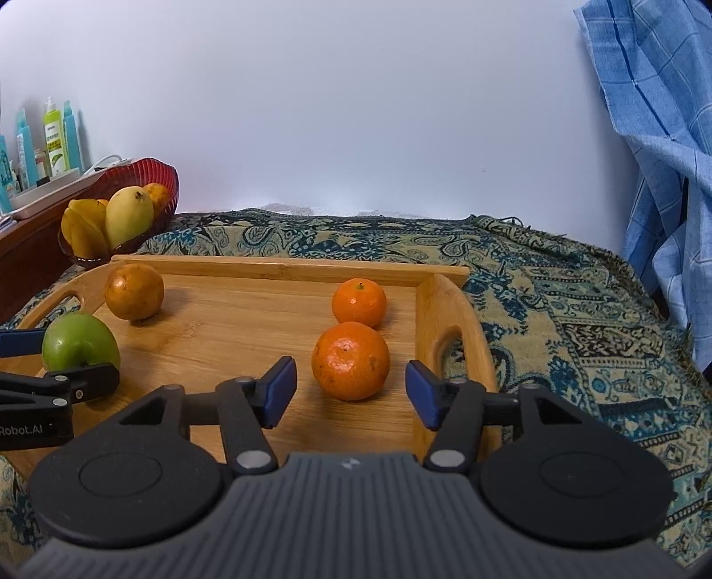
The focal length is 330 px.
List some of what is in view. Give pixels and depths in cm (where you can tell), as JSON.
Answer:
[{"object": "paisley cloth", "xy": [579, 312], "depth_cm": 25.3}, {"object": "blue checked cloth", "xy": [659, 134]}, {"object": "tangerine", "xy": [350, 361], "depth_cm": 16.2}]

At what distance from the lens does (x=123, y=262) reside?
0.306 m

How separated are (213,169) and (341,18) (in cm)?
35.9

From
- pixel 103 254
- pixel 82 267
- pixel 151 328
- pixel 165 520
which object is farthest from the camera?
pixel 82 267

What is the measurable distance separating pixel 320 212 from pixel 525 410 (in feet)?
1.743

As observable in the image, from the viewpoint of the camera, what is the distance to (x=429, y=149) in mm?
488

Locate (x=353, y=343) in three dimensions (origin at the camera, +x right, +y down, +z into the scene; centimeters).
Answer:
(0.0, 3.0, 16.6)

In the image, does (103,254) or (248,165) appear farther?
(248,165)

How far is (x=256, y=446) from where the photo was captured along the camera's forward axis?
62 millimetres

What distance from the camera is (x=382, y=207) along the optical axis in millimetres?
549

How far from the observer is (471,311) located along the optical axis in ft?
0.628

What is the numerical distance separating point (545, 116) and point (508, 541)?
567 mm

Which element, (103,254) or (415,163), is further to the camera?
(415,163)

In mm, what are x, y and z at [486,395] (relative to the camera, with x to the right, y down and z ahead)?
(39, 33, 88)

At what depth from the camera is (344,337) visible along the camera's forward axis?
0.169 metres

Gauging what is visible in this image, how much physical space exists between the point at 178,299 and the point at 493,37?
0.549 meters

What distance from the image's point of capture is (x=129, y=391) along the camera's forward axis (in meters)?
0.177

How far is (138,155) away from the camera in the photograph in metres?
0.576
